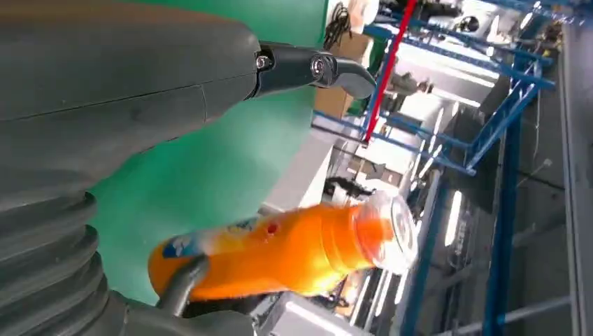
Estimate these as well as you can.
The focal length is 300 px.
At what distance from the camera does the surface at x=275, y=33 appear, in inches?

23.4in.

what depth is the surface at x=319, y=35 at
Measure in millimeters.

828mm.

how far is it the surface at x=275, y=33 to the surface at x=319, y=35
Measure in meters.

0.273m.

